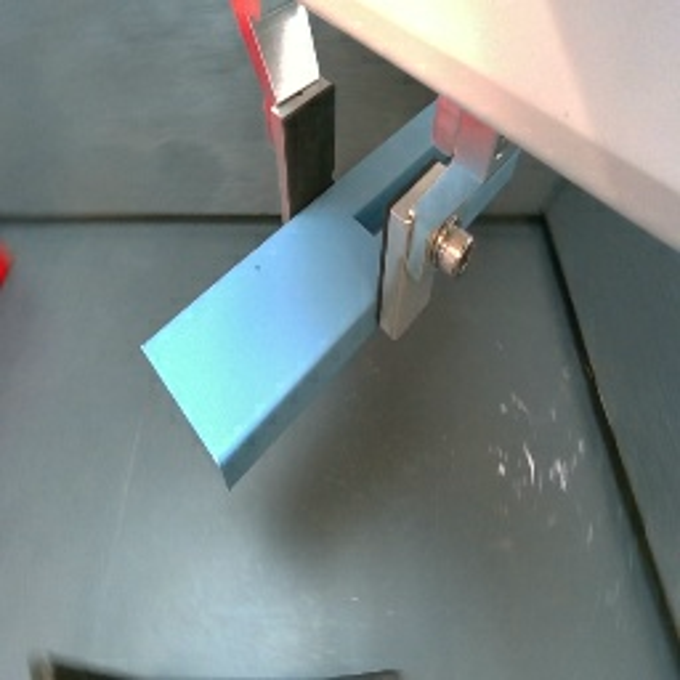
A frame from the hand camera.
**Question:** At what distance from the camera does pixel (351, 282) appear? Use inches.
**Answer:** Estimated at 5.5 inches.

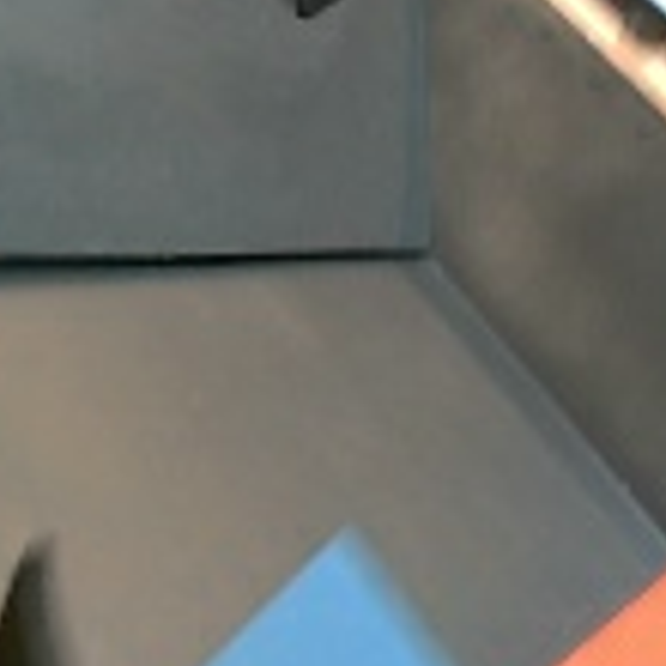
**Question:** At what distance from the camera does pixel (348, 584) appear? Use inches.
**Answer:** Estimated at 8.1 inches.

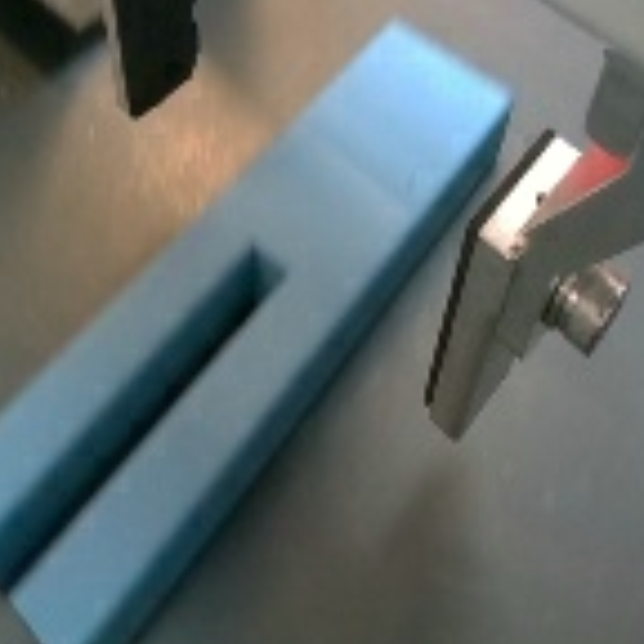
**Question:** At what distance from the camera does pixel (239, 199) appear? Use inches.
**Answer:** Estimated at 6.4 inches.

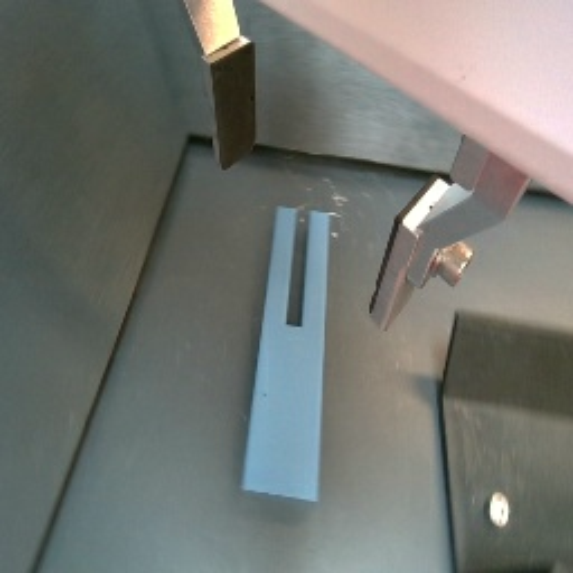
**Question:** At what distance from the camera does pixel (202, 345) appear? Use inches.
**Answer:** Estimated at 9.0 inches.

